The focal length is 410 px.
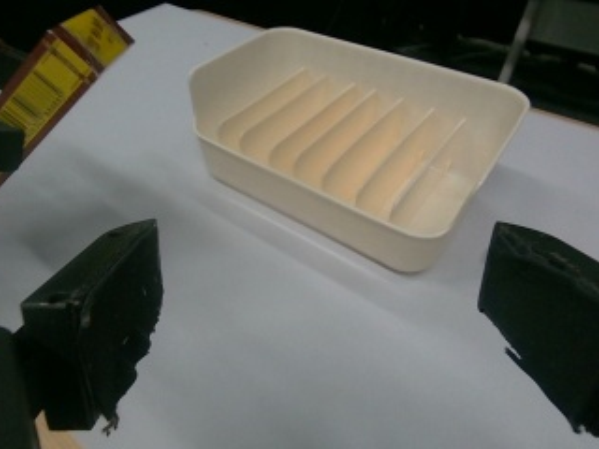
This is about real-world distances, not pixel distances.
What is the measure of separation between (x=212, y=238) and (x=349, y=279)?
4.40 inches

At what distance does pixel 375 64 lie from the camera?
1.156 ft

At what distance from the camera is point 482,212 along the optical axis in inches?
13.69

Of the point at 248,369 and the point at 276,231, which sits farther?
the point at 276,231

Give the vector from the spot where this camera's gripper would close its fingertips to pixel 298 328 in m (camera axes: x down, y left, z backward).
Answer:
(0.062, 0.004, -0.156)

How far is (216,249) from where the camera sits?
314 mm

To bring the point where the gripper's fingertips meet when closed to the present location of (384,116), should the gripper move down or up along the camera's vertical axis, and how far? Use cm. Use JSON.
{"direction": "up", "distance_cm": 9.3}

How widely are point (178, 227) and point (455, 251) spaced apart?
0.721 ft

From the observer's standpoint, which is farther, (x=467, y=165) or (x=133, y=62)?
(x=133, y=62)

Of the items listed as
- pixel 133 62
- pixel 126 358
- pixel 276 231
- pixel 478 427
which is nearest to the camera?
pixel 126 358

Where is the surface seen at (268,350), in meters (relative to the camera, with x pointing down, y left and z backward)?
(0.080, 0.020, -0.257)

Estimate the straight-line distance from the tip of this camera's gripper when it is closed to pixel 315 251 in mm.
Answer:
202

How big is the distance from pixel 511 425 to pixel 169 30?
2.127ft

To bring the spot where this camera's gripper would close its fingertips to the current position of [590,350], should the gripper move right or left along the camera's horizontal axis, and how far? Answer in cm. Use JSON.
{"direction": "right", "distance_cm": 4.4}

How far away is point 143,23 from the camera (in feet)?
2.088

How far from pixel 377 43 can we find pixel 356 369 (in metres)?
1.925

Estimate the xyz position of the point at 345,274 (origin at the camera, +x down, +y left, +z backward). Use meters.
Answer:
(0.036, -0.033, -0.300)

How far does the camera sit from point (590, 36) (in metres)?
1.456

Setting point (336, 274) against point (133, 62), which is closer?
point (336, 274)

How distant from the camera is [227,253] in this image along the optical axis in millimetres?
312

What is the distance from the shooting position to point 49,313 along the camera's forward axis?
0.059 m

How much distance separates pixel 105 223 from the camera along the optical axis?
332 millimetres

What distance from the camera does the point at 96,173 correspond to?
14.83 inches

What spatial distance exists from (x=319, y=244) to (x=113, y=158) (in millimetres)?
228

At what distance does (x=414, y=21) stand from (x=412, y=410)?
2.232 meters

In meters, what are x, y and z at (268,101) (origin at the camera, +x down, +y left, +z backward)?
(-0.107, 0.027, -0.355)

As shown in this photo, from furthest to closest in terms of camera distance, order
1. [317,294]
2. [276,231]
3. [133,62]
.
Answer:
[133,62], [276,231], [317,294]
